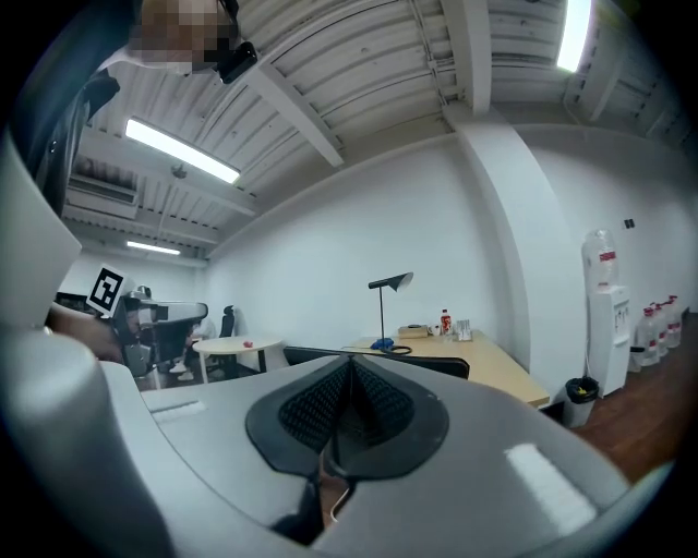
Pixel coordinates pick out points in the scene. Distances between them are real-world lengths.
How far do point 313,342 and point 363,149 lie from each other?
2.415 metres

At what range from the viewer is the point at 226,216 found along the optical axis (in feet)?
9.735

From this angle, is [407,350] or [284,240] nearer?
[407,350]

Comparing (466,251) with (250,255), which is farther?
(250,255)

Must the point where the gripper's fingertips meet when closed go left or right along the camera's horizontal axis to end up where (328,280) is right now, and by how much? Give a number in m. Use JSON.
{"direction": "left", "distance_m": 0.252}

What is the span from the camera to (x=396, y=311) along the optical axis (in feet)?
4.846

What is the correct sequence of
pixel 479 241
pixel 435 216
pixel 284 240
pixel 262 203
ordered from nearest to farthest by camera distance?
1. pixel 479 241
2. pixel 435 216
3. pixel 284 240
4. pixel 262 203

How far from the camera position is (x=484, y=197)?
1.185m

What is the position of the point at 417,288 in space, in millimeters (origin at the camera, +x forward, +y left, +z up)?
(1414, -586, -126)

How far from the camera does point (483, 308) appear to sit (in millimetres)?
1138

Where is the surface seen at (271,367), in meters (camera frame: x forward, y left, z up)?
(2.176, 1.237, -1.437)

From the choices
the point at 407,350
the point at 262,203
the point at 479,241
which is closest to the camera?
the point at 407,350

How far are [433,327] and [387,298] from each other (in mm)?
489

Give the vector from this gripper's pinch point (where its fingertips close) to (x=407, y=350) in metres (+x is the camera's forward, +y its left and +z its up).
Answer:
(0.851, -0.358, -0.430)

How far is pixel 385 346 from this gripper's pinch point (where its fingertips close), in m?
1.076

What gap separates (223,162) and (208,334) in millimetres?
2622

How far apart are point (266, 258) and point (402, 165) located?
2.285 m

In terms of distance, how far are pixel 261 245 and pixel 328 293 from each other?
1592 millimetres

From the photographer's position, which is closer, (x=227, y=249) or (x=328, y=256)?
(x=328, y=256)

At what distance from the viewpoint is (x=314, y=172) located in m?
2.030

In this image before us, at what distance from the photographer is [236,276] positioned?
285.1 cm

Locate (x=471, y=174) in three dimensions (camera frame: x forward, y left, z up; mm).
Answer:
(1247, -1166, 968)

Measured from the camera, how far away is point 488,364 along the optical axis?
526 millimetres

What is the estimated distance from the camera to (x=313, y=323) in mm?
1882

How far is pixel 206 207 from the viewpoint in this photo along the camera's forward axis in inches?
98.78

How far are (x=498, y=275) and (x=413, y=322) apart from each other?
843mm

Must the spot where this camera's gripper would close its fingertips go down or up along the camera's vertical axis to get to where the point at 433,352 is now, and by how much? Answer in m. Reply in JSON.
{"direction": "down", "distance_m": 0.400}
